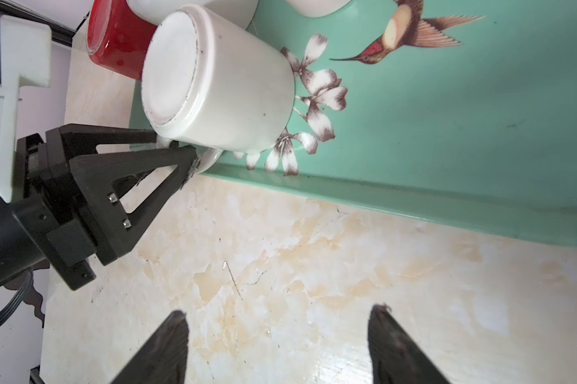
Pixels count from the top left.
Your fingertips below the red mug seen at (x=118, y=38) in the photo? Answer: Yes.
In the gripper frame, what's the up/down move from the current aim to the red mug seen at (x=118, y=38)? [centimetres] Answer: A correction of 6.5 centimeters up.
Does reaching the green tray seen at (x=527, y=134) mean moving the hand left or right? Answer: Right, judging by the image.
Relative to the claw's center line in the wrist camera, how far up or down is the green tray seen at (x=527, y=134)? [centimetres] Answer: Moving 4.0 centimeters up aligns it.
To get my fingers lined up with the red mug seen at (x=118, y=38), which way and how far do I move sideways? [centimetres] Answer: Best guess: 15.2 centimeters left.
